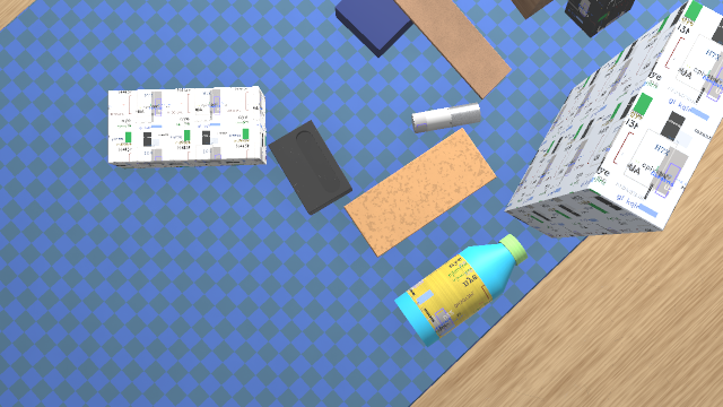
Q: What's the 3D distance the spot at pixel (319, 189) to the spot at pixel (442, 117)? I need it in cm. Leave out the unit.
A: 14.9
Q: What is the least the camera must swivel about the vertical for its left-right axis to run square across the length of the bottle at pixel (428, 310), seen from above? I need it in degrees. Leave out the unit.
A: 54
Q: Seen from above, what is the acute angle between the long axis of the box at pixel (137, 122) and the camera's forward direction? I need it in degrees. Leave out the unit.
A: 88
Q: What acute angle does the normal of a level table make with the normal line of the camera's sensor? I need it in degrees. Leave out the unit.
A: 5
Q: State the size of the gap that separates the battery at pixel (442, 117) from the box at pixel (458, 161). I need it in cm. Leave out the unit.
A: 0.5
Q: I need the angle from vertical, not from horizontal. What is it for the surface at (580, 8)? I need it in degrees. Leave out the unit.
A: 0
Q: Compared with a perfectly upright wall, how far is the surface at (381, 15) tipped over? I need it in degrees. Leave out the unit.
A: 90
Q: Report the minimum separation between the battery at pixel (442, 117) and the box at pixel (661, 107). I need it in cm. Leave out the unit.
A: 6.9
